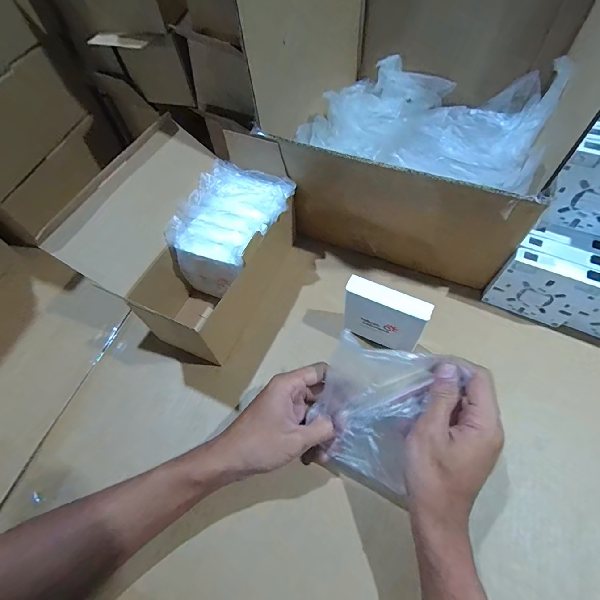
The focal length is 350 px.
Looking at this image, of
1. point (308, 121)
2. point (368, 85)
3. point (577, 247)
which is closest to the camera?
point (577, 247)

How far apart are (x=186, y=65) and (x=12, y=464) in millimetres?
493

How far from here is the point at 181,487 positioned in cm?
29.6

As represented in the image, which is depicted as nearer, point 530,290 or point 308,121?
point 530,290

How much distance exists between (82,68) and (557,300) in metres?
0.66

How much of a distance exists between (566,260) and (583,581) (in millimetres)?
286

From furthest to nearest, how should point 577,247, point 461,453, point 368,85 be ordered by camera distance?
point 368,85 → point 577,247 → point 461,453

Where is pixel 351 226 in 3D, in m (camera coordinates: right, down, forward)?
(0.066, -0.094, 0.443)

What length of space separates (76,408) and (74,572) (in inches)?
6.54

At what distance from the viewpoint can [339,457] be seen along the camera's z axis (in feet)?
1.06

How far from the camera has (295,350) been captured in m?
0.42

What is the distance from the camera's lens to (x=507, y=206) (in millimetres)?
325

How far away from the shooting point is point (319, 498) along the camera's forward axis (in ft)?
1.12

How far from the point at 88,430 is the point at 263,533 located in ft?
0.72

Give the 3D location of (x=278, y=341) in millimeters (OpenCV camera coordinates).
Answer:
(-27, 50, 424)

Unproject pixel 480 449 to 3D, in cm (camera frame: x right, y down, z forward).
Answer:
(13.2, 11.0, 26.0)

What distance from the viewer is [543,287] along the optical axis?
0.38 metres

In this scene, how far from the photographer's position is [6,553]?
27.6 centimetres

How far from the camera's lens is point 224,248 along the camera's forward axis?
14.82 inches

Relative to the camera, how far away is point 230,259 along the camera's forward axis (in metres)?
0.37

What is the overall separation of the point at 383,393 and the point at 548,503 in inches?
7.50

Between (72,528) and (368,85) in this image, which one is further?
(368,85)

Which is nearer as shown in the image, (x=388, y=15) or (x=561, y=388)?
(x=561, y=388)
